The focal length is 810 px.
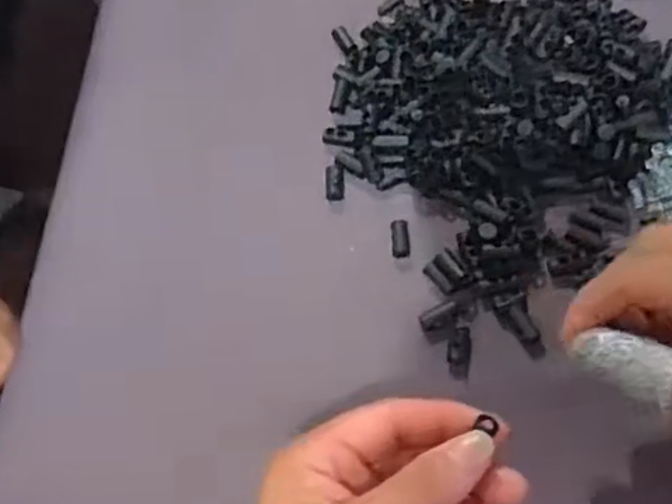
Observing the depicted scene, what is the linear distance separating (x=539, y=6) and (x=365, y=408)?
0.269 m

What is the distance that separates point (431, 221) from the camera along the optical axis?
41.1 centimetres

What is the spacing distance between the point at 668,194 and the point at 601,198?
0.032m

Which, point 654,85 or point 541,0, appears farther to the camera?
point 541,0

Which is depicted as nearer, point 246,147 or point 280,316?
point 280,316

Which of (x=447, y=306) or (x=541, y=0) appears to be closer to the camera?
(x=447, y=306)

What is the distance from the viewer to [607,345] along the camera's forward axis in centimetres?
29.3

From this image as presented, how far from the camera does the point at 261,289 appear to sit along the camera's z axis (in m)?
0.416

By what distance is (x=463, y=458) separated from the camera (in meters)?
0.287

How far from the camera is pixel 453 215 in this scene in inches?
16.19

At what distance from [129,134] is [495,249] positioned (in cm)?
22.5

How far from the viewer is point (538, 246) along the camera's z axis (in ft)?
1.296

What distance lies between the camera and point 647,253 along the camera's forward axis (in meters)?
0.297

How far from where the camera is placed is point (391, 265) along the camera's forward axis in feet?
1.326

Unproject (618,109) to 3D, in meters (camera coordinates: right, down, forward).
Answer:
(0.143, -0.072, 0.407)

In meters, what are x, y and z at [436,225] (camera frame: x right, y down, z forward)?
(0.051, -0.013, 0.410)

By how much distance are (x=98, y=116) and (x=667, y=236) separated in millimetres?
324

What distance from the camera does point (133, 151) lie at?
0.467 meters

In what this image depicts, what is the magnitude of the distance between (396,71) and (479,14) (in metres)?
0.056

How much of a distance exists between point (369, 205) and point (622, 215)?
0.413ft

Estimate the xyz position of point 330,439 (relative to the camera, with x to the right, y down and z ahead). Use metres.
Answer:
(-0.002, 0.070, 0.302)
